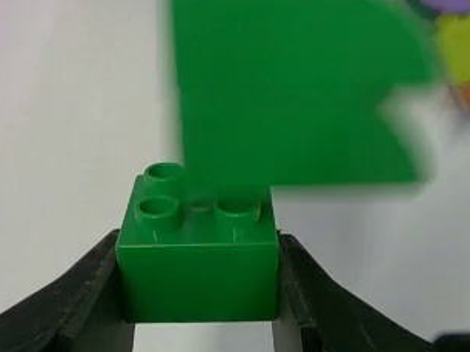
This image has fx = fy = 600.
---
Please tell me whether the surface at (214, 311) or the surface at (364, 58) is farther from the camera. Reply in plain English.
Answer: Looking at the surface at (214, 311) and the surface at (364, 58), the one further back is the surface at (214, 311).
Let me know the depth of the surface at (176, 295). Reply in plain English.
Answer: The depth of the surface at (176, 295) is 12.2 centimeters.
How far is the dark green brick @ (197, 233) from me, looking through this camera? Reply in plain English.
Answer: The scene depth at the dark green brick @ (197, 233) is 12.0 centimeters.
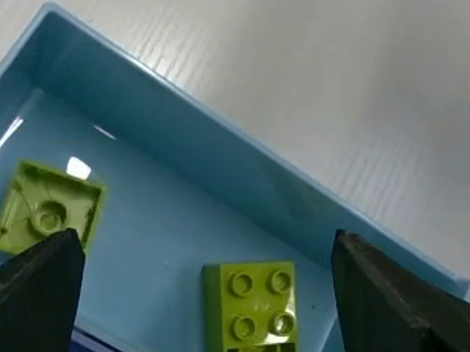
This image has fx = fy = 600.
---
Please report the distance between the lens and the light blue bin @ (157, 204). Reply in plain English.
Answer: The light blue bin @ (157, 204) has a depth from the camera of 24.0 centimeters.
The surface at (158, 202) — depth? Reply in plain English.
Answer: Measured from the camera, the surface at (158, 202) is 24.0 centimeters away.
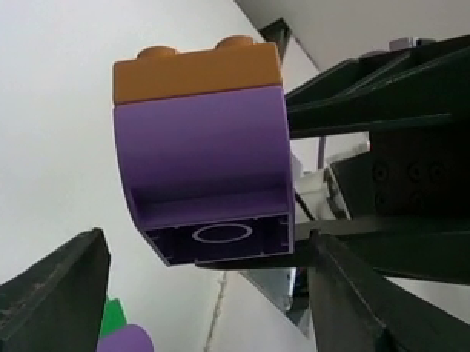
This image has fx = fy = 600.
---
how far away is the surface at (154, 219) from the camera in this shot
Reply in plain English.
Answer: Relative to the camera, the surface at (154, 219) sits at a depth of 11.9 centimeters.
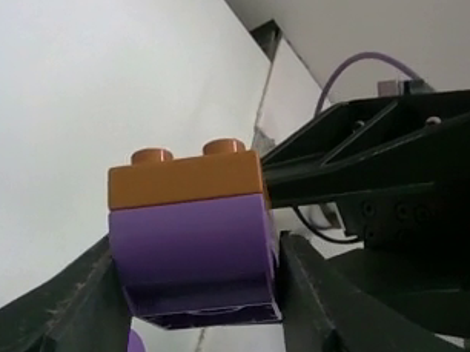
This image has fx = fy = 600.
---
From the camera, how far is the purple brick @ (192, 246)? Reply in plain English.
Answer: The scene depth at the purple brick @ (192, 246) is 12.4 centimeters.
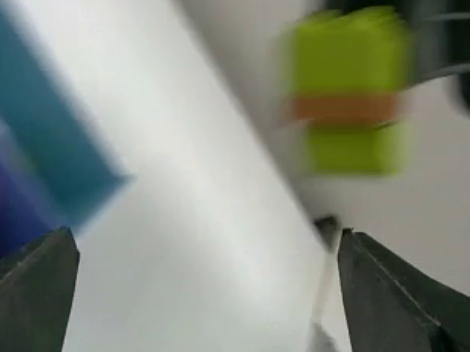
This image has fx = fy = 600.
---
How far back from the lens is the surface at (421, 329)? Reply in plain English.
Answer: The scene depth at the surface at (421, 329) is 8.8 centimeters.
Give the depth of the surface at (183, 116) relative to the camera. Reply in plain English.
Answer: Relative to the camera, the surface at (183, 116) sits at a depth of 64.4 centimeters.
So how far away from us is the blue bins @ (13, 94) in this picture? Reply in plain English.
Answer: The distance between the camera and the blue bins @ (13, 94) comes out to 39.3 centimeters.
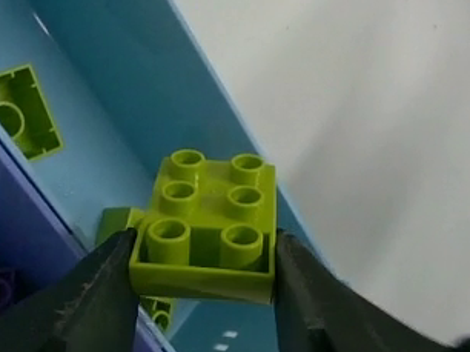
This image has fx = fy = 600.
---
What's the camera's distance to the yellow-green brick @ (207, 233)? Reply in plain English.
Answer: The camera sees the yellow-green brick @ (207, 233) at a depth of 14.1 centimeters.
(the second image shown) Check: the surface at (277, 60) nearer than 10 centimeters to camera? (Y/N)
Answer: N
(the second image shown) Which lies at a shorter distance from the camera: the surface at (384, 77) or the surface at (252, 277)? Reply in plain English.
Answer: Of the surface at (384, 77) and the surface at (252, 277), nearest the camera position is the surface at (252, 277).
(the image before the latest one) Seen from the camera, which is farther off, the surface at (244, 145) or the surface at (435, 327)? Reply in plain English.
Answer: Comparing how far the surface at (244, 145) and the surface at (435, 327) are from the camera, the farther is the surface at (244, 145).
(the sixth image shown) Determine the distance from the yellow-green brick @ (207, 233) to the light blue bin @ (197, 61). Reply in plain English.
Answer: Between the yellow-green brick @ (207, 233) and the light blue bin @ (197, 61), the distance is 7.8 centimeters.
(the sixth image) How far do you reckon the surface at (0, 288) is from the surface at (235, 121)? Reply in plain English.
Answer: The vector from the surface at (0, 288) to the surface at (235, 121) has a length of 9.5 centimeters.
